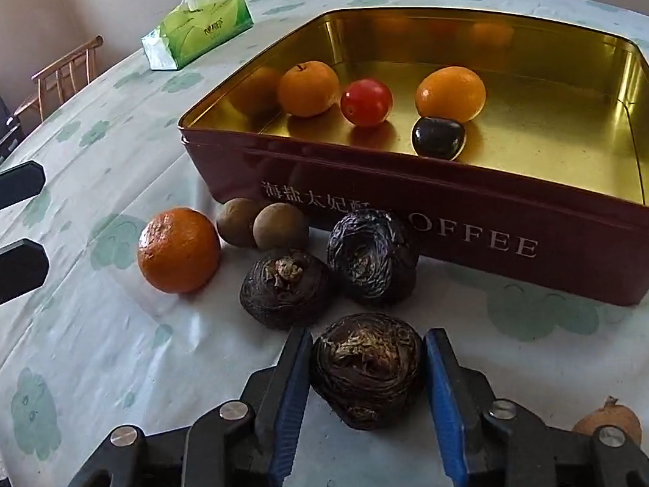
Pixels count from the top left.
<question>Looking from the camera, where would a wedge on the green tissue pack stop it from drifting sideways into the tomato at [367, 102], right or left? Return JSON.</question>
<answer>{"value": "right"}</answer>
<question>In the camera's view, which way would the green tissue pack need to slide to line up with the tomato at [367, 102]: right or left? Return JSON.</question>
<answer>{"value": "right"}</answer>
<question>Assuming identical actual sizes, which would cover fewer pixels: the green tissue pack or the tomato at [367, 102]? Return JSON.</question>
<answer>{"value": "the green tissue pack"}</answer>
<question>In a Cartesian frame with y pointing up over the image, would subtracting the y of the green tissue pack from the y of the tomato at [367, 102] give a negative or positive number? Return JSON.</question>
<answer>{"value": "negative"}</answer>
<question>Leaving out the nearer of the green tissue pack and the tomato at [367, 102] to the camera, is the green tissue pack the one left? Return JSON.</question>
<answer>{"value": "yes"}</answer>
